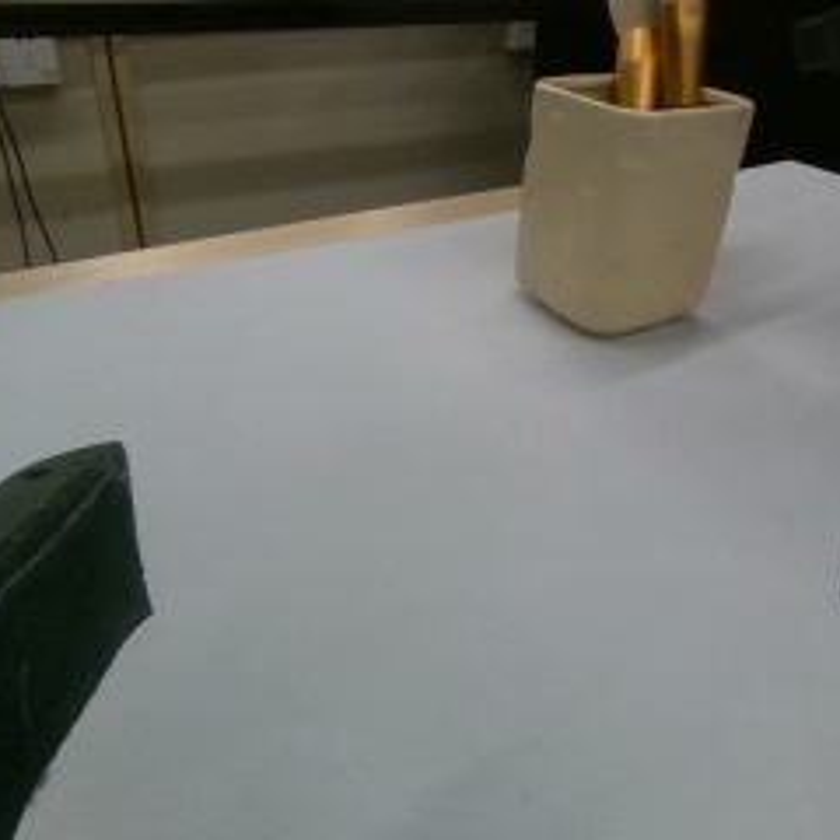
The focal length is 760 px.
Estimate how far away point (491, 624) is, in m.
0.23
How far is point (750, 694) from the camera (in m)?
0.21
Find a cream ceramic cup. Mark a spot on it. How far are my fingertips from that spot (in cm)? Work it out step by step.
Where the fingertips would meet: pixel (482, 471), depth ≈ 11.4 cm
Cream ceramic cup: pixel (631, 169), depth ≈ 32.7 cm
Forward = object depth - fingertip depth = 32.7 - 11.4 = 21.3 cm
Right of the fingertips ≈ 8.3 cm
Down from the fingertips ≈ -11.6 cm
Distance = √(forward² + right² + down²) = √(21.3² + 8.3² + (-11.6)²) = 25.6 cm
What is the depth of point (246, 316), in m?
0.38
